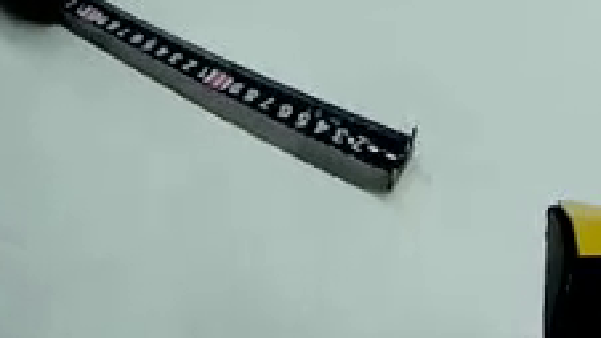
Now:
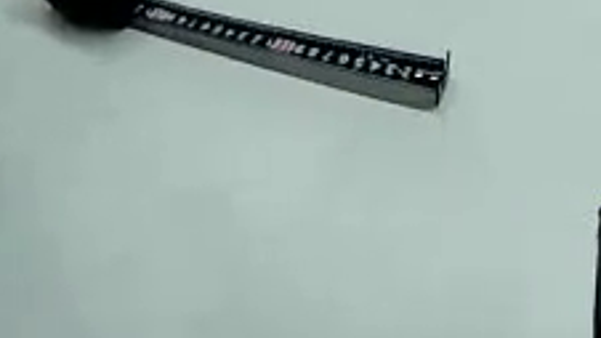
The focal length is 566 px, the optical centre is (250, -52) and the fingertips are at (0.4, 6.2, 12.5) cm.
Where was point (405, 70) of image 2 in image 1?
[357, 140]
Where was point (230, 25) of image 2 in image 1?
[164, 41]
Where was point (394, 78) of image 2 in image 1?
[342, 148]
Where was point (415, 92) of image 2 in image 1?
[364, 170]
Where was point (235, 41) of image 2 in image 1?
[166, 62]
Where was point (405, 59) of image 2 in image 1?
[360, 126]
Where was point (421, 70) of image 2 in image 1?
[377, 144]
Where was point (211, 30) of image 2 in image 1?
[142, 44]
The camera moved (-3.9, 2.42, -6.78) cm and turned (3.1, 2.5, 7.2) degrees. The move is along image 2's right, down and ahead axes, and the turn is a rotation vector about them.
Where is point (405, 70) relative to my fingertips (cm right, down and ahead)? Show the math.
In image 1: (357, 140)
Lens distortion: small
Corrected for the turn = (357, 140) rotated by (-3.1, -2.5, -7.2) degrees = (359, 159)
Disparity in y = 159 − 70 = 89 px
Pixels from centre = 159 − (-52) = 211 px
Depth = (focal length × move down − pixels from centre × move ahead) ÷ disparity = (566 × 2.42 − 211 × (-6.78)) ÷ 89 = (1369.72 − (-1430.58)) ÷ 89 = 2800.3 ÷ 89 = 31.5 cm
Right of the camera ≈ 9.0 cm
Down from the camera ≈ 7.1 cm
From the fingertips = (right, down, depth) − fingertips = (9.0, 7.1, 31.5) − (0.4, 6.2, 12.5) = (8.6, 0.9, 19.0) cm
Would closing now pinch that exact spot? no
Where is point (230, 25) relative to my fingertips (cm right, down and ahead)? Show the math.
In image 1: (164, 41)
Lens distortion: small
Corrected for the turn = (164, 41) rotated by (-3.1, -2.5, -7.2) degrees = (152, 85)
Disparity in x = 152 − 230 = -78 px
Pixels from centre = 152 − 250 = -98 px
Depth = (focal length × move right − pixels from centre × move ahead) ÷ disparity = (566 × (-3.9) − (-98) × (-6.78)) ÷ (-78) = (-2207.4 − 664.44) ÷ (-78) = -2871.84 ÷ (-78) = 36.8 cm
Right of the camera = (x − centre x) × depth ÷ focal length = (230 − 250) × 36.8 ÷ 566 = -1.3 cm
Down from the camera = (y − centre y) × depth ÷ focal length = (25 − (-52)) × 36.8 ÷ 566 = 5.0 cm
From the fingertips = (right, down, depth) − fingertips = (-1.3, 5.0, 36.8) − (0.4, 6.2, 12.5) = (-1.7, -1.2, 24.3) cm
Would closing now pinch that exact spot? no
